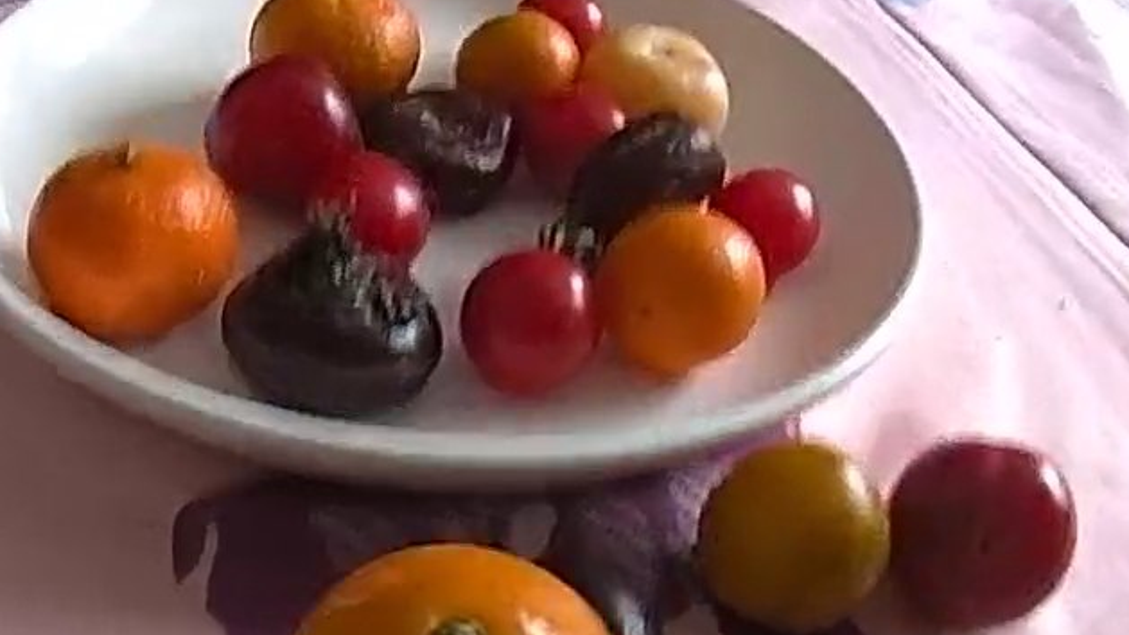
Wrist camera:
The white plate at [135, 40] stays put while the dark fruit at [325, 330] is moved to it. Is that move closer to the camera or farther from the camera?
farther
Given that the red tomato at [525, 314] won't move, must the white plate at [135, 40] go left or right to reach it?
right
Is a finger opening of 0.5 inches wide enough for the red tomato at [525, 314]? (yes/no)
no
